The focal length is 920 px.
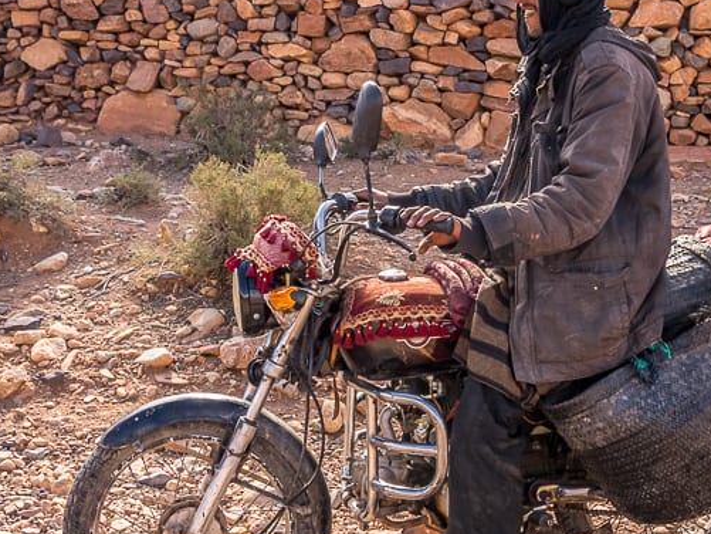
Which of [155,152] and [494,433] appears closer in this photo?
[494,433]

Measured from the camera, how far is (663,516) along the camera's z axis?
7.98 feet

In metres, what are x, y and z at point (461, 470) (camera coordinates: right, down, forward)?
(0.28, 0.54, 2.42)

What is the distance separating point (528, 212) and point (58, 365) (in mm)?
3137

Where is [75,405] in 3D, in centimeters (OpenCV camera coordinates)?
(-130, 64, 434)

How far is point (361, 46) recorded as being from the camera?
8589 mm

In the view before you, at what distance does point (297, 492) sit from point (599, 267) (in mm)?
1053

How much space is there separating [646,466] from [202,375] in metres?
2.63

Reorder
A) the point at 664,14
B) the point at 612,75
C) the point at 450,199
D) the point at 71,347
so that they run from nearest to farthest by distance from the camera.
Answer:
the point at 612,75, the point at 450,199, the point at 71,347, the point at 664,14

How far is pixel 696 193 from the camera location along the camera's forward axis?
717 cm

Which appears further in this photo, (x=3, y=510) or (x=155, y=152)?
(x=155, y=152)

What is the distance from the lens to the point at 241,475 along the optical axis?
2.77 meters

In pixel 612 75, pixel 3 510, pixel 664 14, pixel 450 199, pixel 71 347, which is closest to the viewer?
pixel 612 75

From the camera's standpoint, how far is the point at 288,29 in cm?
877

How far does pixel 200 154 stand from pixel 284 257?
5.83 m

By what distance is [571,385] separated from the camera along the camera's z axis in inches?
96.8

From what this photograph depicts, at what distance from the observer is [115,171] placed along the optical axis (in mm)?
7823

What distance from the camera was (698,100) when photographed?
8058 millimetres

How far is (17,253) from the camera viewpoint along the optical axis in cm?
591

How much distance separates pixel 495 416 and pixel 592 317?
37 cm

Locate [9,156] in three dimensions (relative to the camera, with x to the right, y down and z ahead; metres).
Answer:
(-3.04, -0.97, 8.21)

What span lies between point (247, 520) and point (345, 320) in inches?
47.3

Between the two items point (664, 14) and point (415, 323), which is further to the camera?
point (664, 14)
